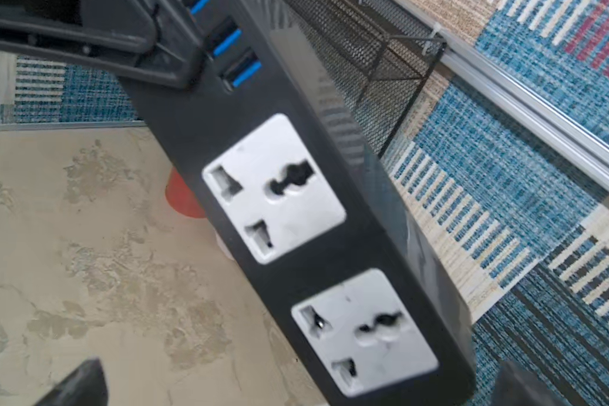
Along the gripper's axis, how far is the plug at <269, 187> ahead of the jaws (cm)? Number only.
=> 4.4
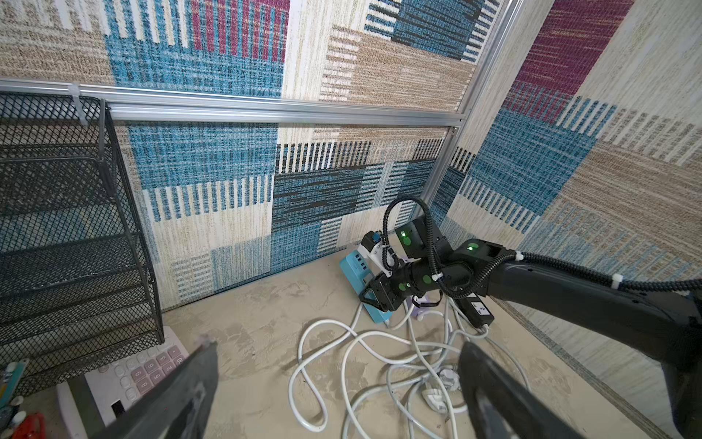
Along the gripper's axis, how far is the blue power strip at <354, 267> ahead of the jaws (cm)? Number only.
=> 36.8
